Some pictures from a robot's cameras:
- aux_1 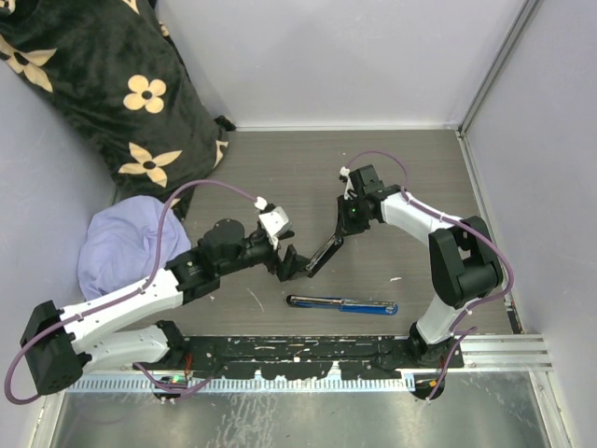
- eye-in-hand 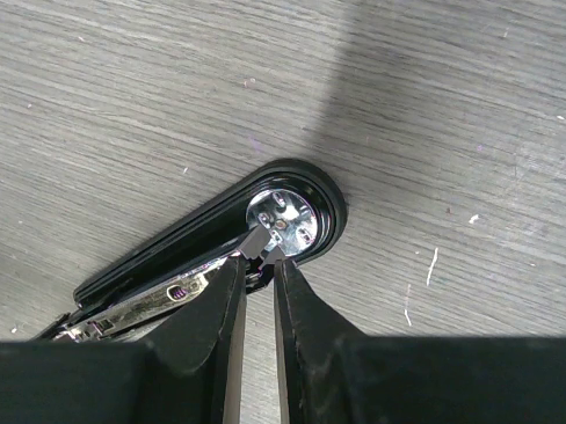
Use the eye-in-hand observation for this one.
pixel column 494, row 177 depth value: 6 inches
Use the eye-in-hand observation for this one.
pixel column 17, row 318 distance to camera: 11 inches
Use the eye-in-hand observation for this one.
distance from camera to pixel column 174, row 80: 7 inches
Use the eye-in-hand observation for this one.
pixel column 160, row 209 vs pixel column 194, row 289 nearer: pixel column 194, row 289
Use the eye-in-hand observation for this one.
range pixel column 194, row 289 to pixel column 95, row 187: 3 inches
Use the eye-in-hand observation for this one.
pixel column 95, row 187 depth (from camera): 8 inches
